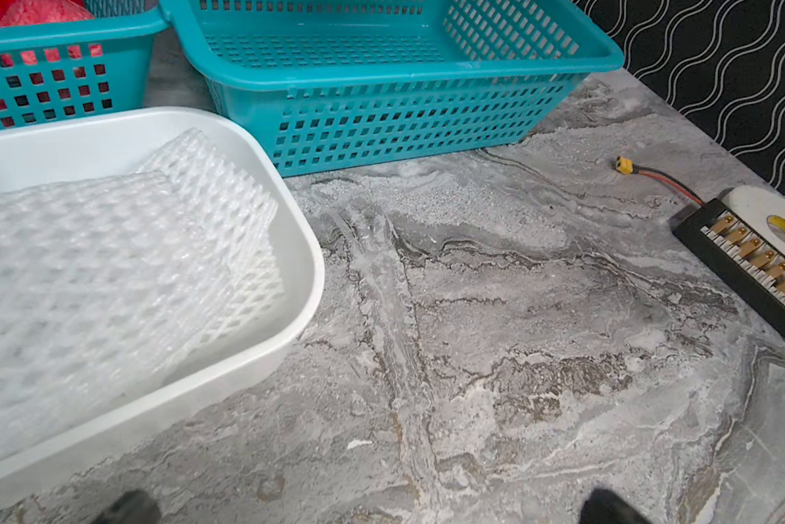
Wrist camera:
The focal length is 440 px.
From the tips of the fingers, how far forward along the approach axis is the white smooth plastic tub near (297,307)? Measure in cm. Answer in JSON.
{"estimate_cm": 12.9}
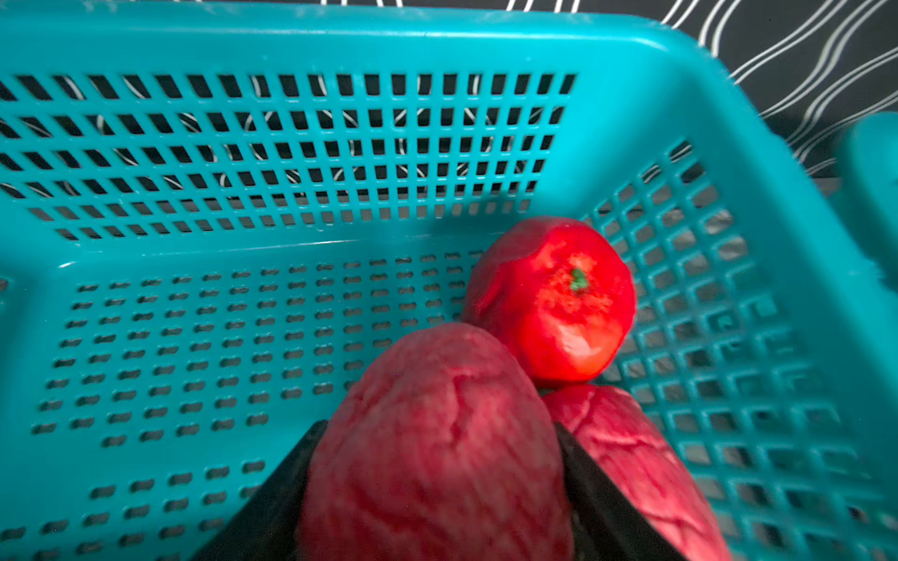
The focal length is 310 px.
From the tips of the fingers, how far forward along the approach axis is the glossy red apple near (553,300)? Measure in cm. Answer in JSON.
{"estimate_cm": 3.6}
